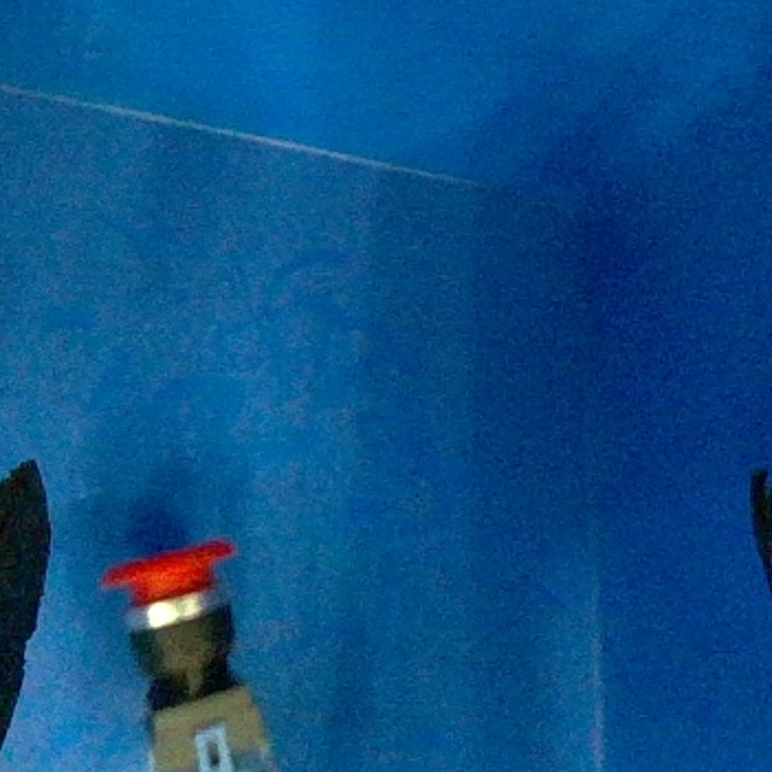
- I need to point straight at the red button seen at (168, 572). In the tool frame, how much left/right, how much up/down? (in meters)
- Move the gripper 0.052m to the left and 0.116m down.
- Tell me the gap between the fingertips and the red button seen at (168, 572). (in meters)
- About 0.160m from the red button seen at (168, 572).
